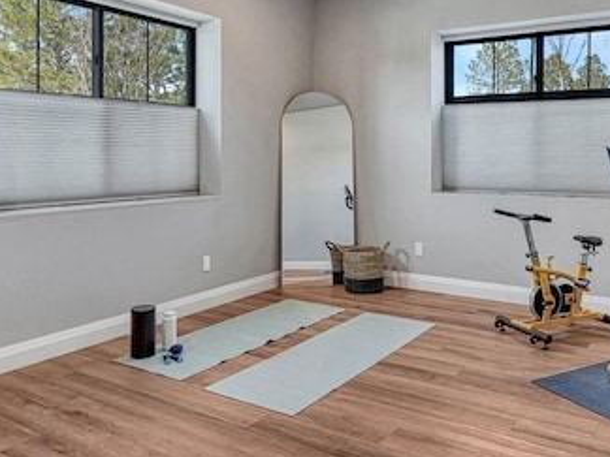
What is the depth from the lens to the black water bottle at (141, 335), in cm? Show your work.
Edge pixels: (143, 304), (143, 359)
True size across the view ≈ 34.0 cm
Size in the image = 359 - 304 = 55 px
Focal length ≈ 580 px
Distance = focal length · true size / size in the image = 580 · 34.0 / 55 = 358.5 cm
